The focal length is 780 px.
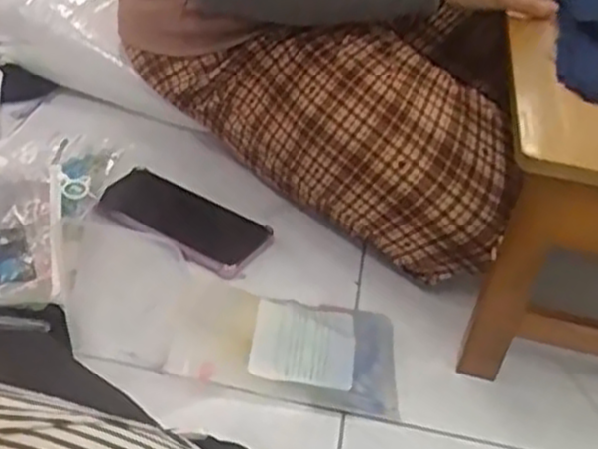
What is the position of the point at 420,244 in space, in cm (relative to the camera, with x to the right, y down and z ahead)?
(10.5, 1.8, 68.0)

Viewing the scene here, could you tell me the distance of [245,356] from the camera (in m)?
0.610

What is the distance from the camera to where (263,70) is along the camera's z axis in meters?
0.748

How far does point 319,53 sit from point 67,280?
0.304 m

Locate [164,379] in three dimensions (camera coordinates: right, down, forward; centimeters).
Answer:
(-10.4, 11.9, 59.9)

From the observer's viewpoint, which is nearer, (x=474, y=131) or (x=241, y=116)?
(x=474, y=131)

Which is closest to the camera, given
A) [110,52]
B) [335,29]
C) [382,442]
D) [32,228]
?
[382,442]

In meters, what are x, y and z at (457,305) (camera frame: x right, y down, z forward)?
(0.147, 0.075, 0.731)

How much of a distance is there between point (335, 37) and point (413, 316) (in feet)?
0.869

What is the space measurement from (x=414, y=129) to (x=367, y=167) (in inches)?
2.00

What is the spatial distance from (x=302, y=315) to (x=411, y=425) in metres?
0.124

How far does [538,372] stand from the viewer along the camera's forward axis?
65.4 cm

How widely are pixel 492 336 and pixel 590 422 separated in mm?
100

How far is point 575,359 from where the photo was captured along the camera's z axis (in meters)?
0.669

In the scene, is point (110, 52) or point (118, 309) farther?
point (110, 52)

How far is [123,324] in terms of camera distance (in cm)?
62.1

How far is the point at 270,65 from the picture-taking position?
0.744 metres

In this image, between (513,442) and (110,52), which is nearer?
(513,442)

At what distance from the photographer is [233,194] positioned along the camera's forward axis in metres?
0.799

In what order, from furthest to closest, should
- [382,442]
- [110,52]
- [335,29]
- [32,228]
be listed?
[110,52] > [335,29] > [32,228] > [382,442]

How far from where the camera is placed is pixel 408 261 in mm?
703

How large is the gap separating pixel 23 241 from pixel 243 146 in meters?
0.242

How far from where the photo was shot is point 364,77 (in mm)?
706
